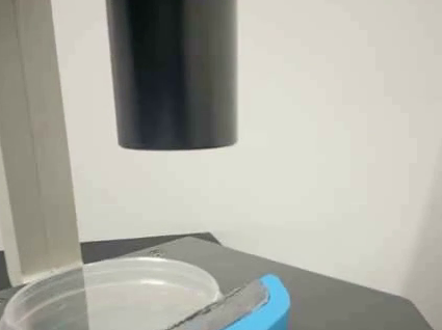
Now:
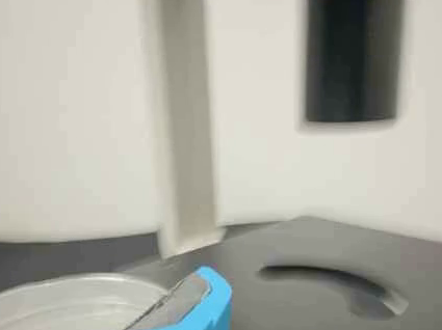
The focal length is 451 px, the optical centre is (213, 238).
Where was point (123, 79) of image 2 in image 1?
hidden
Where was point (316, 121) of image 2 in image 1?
[134, 148]
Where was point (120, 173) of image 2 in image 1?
hidden
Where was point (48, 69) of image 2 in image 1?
out of view
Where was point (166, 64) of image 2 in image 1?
out of view
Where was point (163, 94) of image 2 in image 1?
out of view
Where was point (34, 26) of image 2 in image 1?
out of view
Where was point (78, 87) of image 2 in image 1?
out of view
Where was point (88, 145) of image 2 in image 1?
out of view
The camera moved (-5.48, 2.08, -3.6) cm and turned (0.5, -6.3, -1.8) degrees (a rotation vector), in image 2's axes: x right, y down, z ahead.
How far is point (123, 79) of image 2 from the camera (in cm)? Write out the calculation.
Same point in image 1: hidden, so can't triangulate
Depth ≈ 74.5 cm
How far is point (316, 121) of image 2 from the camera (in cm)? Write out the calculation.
Same point in image 1: (134, 148)
Lens distortion: small
Without the rotation = (134, 148) rotated by (-0.5, 6.3, 1.8) degrees = (187, 152)
Parallax in x = 187 - 316 = -129 px
Pixels from centre = 187 - 213 = -26 px
Depth = (focal length × move right - pixels from centre × move ahead) / parallax = (451 × (-5.48) - (-26) × (-3.6)) / (-129) = (-2471.48 - 93.6) / (-129) = -2565.08 / (-129) = 19.9 cm
